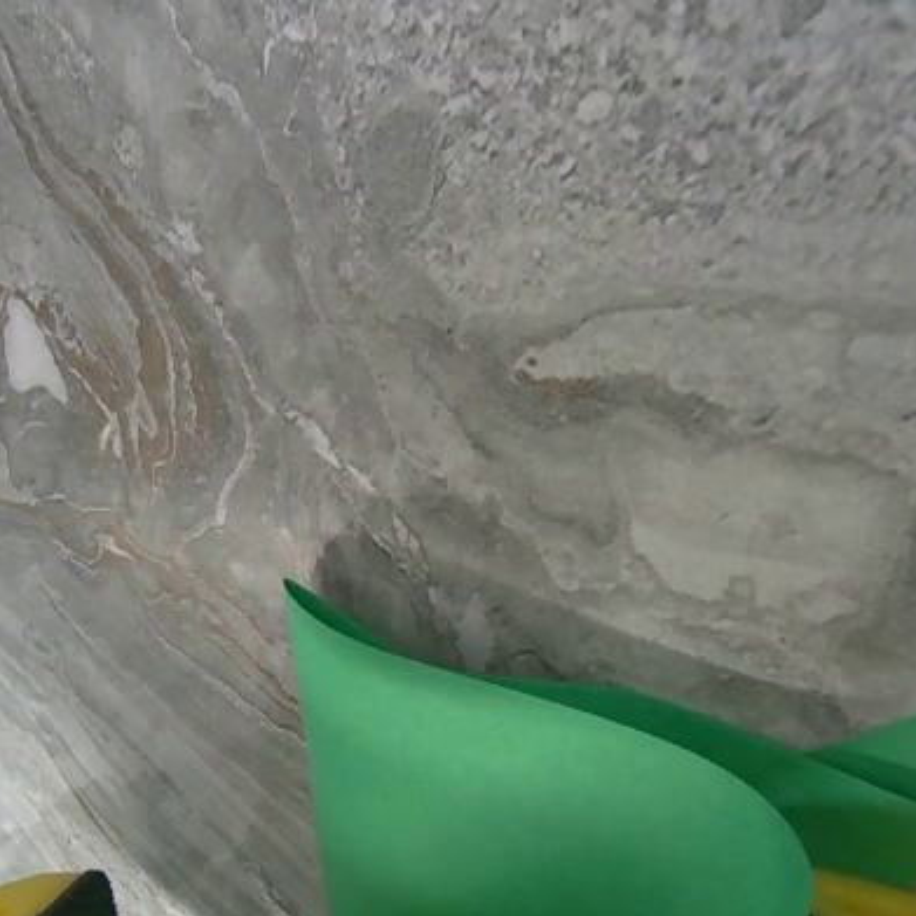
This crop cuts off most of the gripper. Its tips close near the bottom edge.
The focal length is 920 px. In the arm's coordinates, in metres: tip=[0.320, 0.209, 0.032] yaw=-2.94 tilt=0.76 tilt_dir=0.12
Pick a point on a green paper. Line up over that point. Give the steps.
Green paper: pixel (568, 865)
Going straight down, the gripper lands at: (540, 815)
Offset right in the picture ≈ 0.004 m
Offset up in the picture ≈ -0.005 m
Picture right, in the arm's axes = (cos(yaw), sin(yaw)) = (cos(-2.94), sin(-2.94)) = (-0.980, -0.200)
Picture up, in the arm's axes = (-sin(yaw), cos(yaw)) = (0.200, -0.980)
Move = offset right × picture right + offset up × picture up = 0.004 × (-0.980, -0.200) + (-0.005) × (0.200, -0.980) = (-0.005, 0.004) m
Target = tip + move = (0.320, 0.209) + (-0.005, 0.004) = (0.315, 0.213) m
Distance to move = √((-0.005)² + 0.004²) = 0.006 m
Lined up before the move (within 0.02 m)? 0.006 < 0.02, so yes
